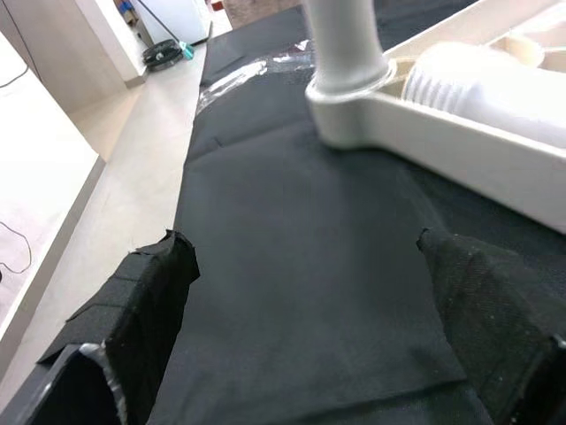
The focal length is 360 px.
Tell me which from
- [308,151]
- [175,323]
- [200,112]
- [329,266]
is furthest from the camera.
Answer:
[200,112]

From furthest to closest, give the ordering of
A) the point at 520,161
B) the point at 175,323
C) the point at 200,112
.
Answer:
the point at 200,112
the point at 520,161
the point at 175,323

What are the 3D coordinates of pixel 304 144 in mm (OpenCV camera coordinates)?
(10, -50, 260)

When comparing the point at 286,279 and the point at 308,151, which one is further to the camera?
the point at 308,151

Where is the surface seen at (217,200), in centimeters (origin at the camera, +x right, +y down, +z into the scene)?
(-5.0, -0.9, 24.5)

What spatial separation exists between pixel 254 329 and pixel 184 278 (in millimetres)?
84

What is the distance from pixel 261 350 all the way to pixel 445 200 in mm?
117

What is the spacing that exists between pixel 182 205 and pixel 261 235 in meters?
0.076

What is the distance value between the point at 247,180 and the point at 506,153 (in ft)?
0.518

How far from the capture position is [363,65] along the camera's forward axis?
21.0cm

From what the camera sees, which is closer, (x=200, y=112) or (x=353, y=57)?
(x=353, y=57)

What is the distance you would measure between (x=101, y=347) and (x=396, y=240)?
145 mm

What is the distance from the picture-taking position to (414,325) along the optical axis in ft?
0.472

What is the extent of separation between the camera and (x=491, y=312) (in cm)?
7.0

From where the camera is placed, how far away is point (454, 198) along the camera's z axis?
181 mm

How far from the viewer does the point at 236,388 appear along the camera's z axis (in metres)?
0.150

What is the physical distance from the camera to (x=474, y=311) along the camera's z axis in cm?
7.6

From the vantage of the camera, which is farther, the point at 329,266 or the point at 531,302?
the point at 329,266

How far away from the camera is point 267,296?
18.0cm

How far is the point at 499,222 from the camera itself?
164mm

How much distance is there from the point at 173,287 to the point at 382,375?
0.297 ft

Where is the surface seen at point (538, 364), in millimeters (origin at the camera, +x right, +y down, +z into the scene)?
(40, 24, 58)

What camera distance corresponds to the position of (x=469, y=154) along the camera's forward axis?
168 mm
